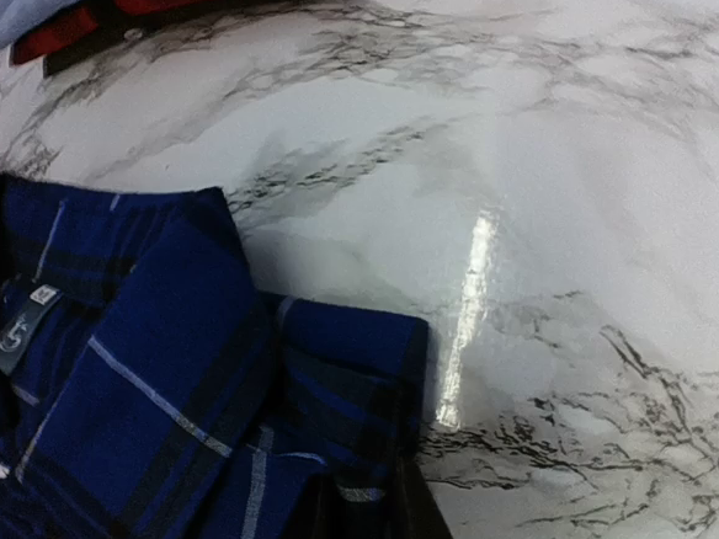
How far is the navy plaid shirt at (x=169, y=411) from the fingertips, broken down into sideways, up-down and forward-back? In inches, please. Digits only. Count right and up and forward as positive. -1.9, +0.4, +0.6
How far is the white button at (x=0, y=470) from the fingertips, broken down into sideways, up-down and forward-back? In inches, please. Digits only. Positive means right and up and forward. -4.9, -0.8, +0.1
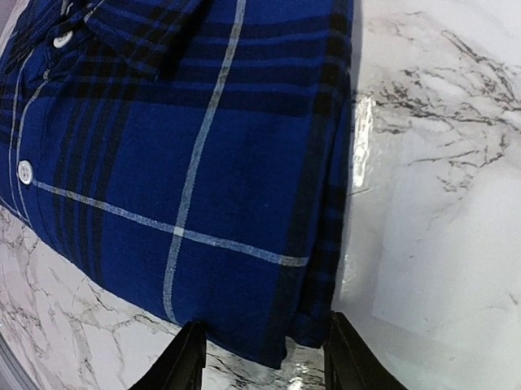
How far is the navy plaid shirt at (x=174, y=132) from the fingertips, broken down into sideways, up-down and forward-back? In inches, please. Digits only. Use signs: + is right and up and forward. -1.1, +2.6, +1.3
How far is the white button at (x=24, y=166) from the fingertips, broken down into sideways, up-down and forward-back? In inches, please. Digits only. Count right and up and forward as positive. -4.7, +2.0, +1.7
